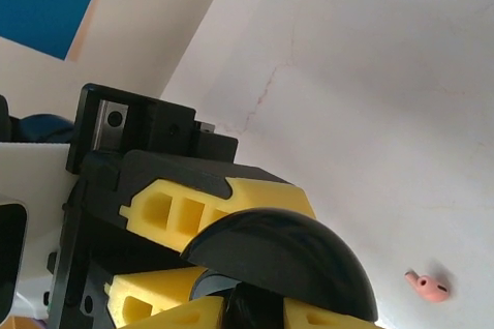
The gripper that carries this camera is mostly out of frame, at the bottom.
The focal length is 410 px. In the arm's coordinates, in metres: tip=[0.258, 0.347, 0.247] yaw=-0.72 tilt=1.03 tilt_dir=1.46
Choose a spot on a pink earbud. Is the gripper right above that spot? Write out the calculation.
Pink earbud: at (432, 290)
Spot straight below the gripper: (253, 316)
Gap right in the image ~ -0.041 m, ignoring height (the point only appears right of the landing spot because of the viewpoint)
Gap up in the image ~ 0.012 m
Image right, in the arm's axes = (cos(yaw), sin(yaw)) = (cos(-0.72), sin(-0.72)) = (0.752, -0.659)
Image up, in the arm's axes = (-sin(yaw), cos(yaw)) = (0.659, 0.752)
Move = gap right * image right + gap up * image up = -0.041 * (0.752, -0.659) + 0.012 * (0.659, 0.752) = (-0.023, 0.036) m
Target = tip + move = (0.258, 0.347) + (-0.023, 0.036) = (0.235, 0.383) m
Distance to move = sqrt((-0.023)**2 + 0.036**2) = 0.043 m
Lined up (within 0.02 m)? 0.043 >= 0.02, so no
